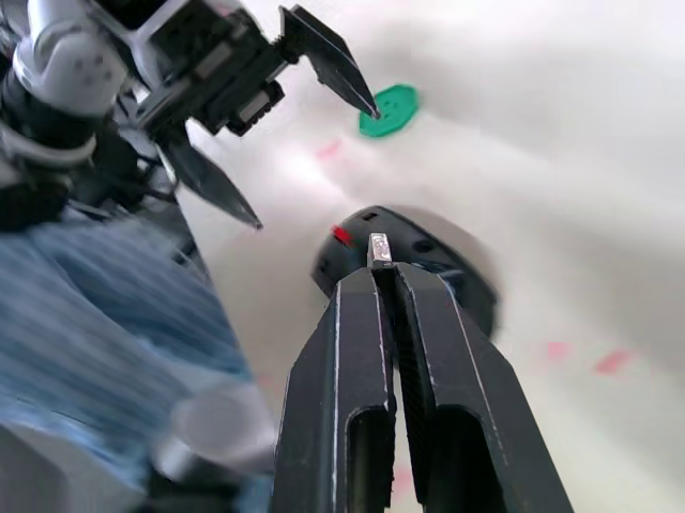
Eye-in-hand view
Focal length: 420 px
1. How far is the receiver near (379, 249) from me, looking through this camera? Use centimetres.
From where the picture was taken, the receiver near (379, 249) is about 11 centimetres away.
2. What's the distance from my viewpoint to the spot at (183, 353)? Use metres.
The spot at (183, 353) has a depth from the camera of 0.97 metres.
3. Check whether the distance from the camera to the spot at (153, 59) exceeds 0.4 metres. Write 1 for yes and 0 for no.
0
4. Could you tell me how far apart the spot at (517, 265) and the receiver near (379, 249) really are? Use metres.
The spot at (517, 265) and the receiver near (379, 249) are 0.11 metres apart.
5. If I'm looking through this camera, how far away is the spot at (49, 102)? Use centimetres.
The spot at (49, 102) has a depth from the camera of 26 centimetres.
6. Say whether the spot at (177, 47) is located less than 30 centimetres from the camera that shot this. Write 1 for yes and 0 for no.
1
